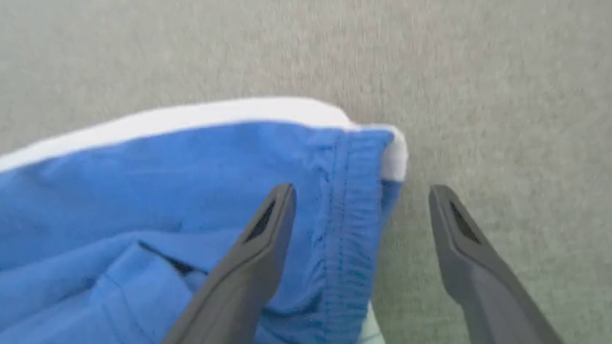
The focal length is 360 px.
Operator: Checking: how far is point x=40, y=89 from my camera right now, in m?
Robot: 0.234 metres.
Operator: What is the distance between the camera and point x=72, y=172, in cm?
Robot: 17.6 centimetres.
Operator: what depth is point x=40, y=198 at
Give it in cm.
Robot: 17.5 centimetres.
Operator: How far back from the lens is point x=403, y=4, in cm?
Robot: 16.7 centimetres.
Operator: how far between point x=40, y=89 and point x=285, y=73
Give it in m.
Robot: 0.160 metres.
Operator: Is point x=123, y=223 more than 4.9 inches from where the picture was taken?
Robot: Yes.
